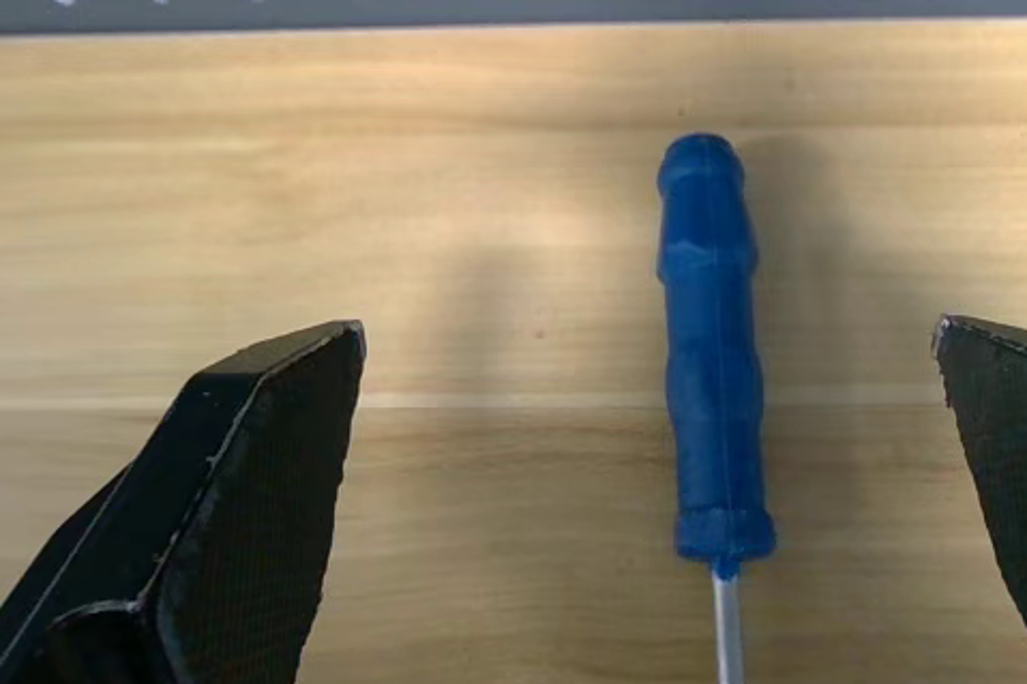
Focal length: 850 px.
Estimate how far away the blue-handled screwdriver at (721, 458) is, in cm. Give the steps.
Real size ≈ 1.5 cm
Endpoints: (676, 461), (761, 456)
Apparent size = √((761 − 676)² + (461 − 456)²) = 85 px
Depth = focal length × real size ÷ apparent size = 850 × 1.5 ÷ 85 = 15.0 cm
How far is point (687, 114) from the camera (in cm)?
19.9
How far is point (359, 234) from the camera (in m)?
0.193
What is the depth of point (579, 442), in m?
0.169
